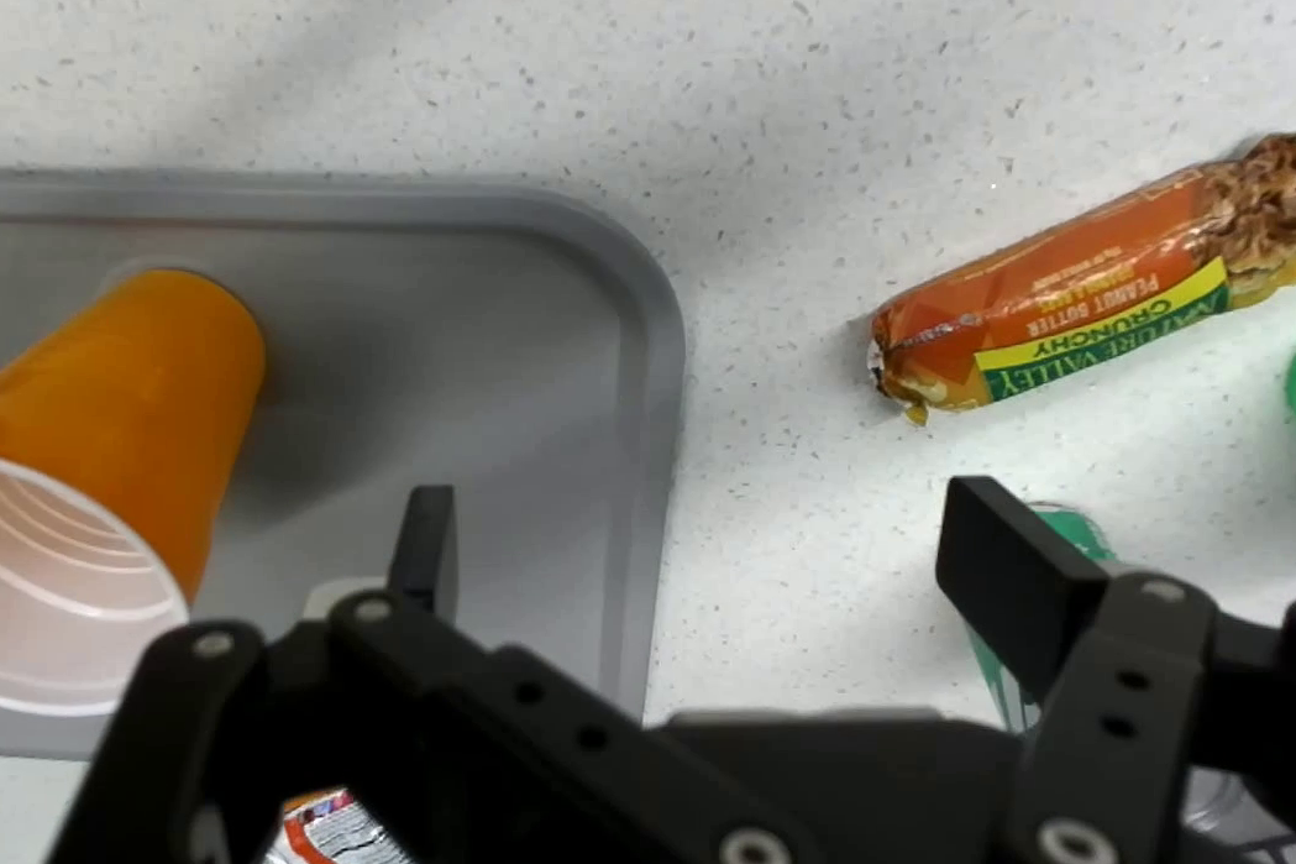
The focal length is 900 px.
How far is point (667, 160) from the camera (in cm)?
26.8
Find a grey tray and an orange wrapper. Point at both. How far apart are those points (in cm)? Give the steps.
Grey tray: pixel (472, 352), depth ≈ 31.1 cm
Orange wrapper: pixel (1071, 277), depth ≈ 25.7 cm
Offset in the image plane ≈ 17.5 cm
Depth offset = 31.1 − 25.7 = 5.4 cm
Straight-line distance = √(offset in the image plane² + depth offset²) = √(17.5² + 5.4²) = 18.3 cm
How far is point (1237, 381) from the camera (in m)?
0.30
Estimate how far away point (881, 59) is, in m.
0.25
